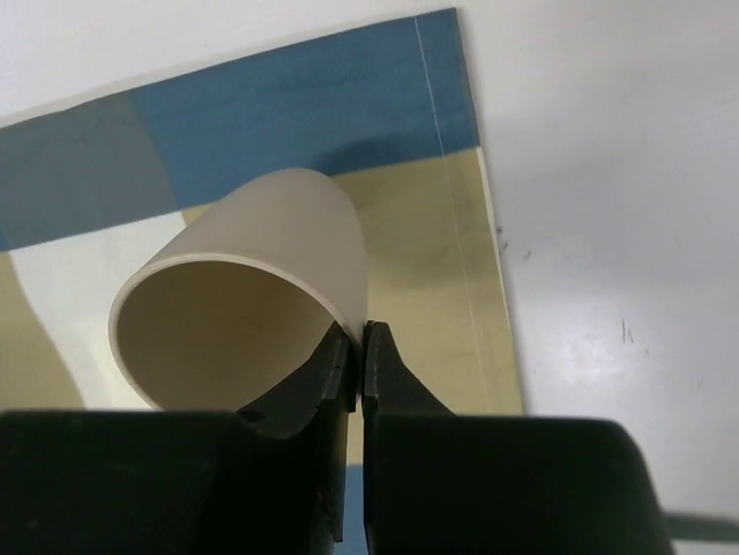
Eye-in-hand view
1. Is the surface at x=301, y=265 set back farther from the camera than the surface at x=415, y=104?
no
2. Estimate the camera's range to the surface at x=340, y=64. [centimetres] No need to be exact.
About 24 centimeters.
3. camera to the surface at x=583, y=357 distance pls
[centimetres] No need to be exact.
About 27 centimeters from the camera.
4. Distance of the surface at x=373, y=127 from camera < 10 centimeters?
no
